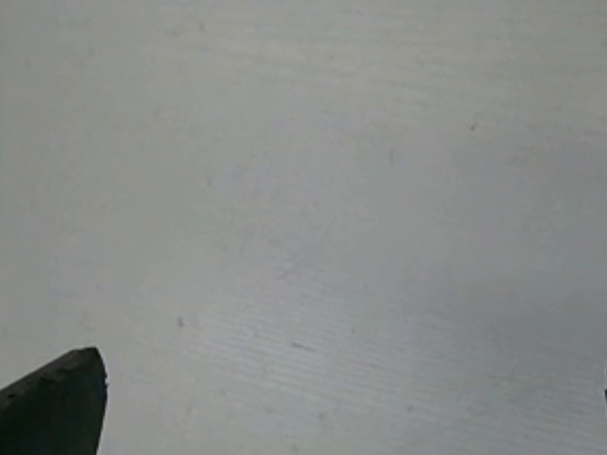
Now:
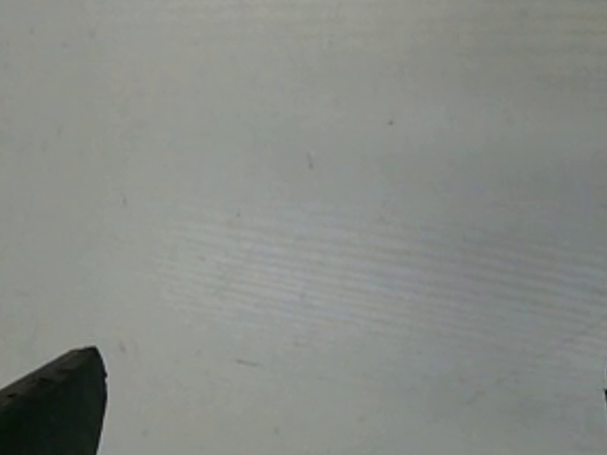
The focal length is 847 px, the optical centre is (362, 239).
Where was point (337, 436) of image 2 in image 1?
[381, 426]
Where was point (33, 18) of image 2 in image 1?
[149, 8]
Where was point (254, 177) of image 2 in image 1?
[335, 168]
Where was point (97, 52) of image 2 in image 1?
[204, 43]
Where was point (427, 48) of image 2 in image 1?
[516, 62]
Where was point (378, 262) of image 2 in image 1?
[444, 258]
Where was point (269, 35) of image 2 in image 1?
[369, 40]
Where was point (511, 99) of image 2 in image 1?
[588, 114]
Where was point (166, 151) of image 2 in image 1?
[255, 138]
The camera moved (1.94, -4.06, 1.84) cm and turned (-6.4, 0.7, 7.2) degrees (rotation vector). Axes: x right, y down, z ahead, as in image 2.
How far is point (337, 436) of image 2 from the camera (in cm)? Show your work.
Match in image 1: (381, 426)
Lens distortion: small
Corrected for the turn = (381, 426) rotated by (6.4, -0.7, -7.2) degrees = (387, 326)
Shift in y = 326 - 436 = -110 px
Pixels from centre = 326 - 239 = 87 px
Depth = (focal length * move down - pixels from centre * move ahead) / shift = (847 * (-4.06) - 87 * 1.84) / (-110) = (-3438.82 - 160.08) / (-110) = -3598.9 / (-110) = 32.7 cm
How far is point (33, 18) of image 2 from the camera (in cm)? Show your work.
Match in image 1: (149, 8)
Lens distortion: small
Corrected for the turn = (149, 8) rotated by (6.4, -0.7, -7.2) degrees = (96, -67)
Shift in y = -67 - 18 = -85 px
Pixels from centre = -67 - 239 = -306 px
Depth = (focal length * move down - pixels from centre * move ahead) / shift = (847 * (-4.06) - (-306) * 1.84) / (-85) = (-3438.82 - (-563.04)) / (-85) = -2875.78 / (-85) = 33.8 cm
